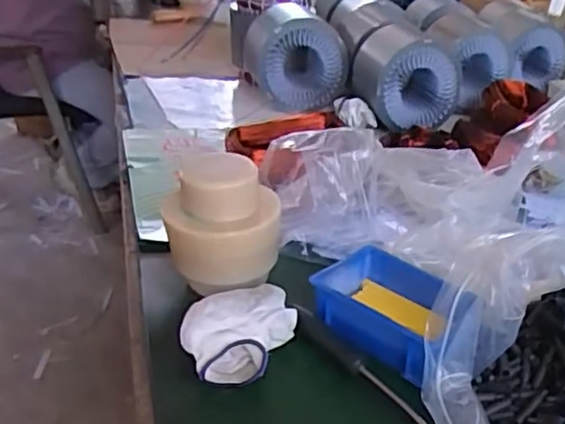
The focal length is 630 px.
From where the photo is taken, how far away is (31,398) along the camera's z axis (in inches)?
63.50

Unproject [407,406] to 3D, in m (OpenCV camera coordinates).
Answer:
(0.106, 0.165, 0.512)

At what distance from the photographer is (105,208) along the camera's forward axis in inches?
105.00

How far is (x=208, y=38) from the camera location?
1.728 metres

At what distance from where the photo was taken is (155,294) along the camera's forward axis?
2.284 feet

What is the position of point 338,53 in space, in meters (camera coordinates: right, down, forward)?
(0.106, -0.281, 1.190)

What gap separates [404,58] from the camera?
3.491 feet

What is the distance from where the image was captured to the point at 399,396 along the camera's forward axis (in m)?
0.523

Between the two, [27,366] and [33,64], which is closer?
[27,366]

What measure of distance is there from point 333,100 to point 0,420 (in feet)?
3.542

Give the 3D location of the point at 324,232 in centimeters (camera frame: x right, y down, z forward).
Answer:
(5.0, 2.4, 73.3)

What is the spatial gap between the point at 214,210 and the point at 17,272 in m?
1.790

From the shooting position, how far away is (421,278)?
63.3 centimetres

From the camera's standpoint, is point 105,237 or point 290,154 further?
point 105,237

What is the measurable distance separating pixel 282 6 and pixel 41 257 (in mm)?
1412

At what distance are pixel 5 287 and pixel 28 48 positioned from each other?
75.9 cm

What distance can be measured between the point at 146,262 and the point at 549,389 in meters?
0.451

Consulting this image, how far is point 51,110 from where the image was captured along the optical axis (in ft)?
7.338

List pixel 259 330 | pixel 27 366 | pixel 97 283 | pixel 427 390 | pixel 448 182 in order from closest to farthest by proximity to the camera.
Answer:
pixel 427 390
pixel 259 330
pixel 448 182
pixel 27 366
pixel 97 283

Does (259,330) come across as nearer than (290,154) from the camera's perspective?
Yes

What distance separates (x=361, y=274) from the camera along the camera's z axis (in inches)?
25.98

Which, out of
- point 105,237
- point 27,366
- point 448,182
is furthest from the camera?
point 105,237
